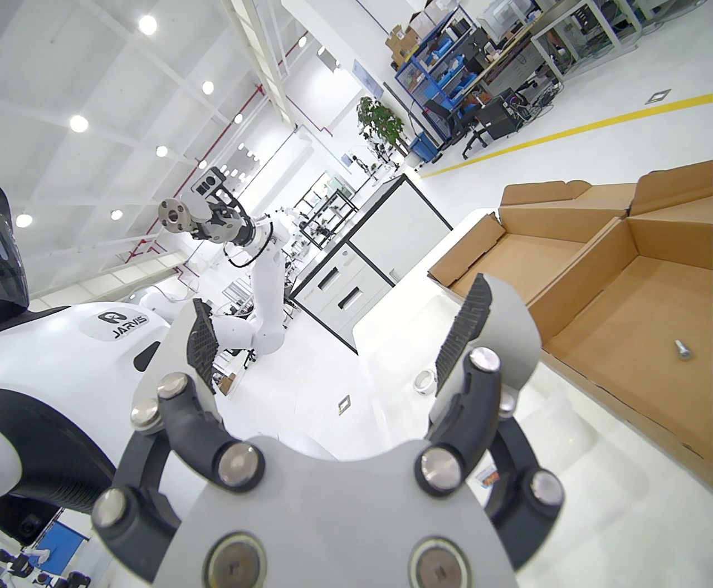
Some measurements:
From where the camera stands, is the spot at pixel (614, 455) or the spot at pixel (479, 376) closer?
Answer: The spot at pixel (479, 376).
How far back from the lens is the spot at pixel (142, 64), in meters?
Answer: 3.04 meters.
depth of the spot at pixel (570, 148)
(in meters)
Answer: 1.92 meters.
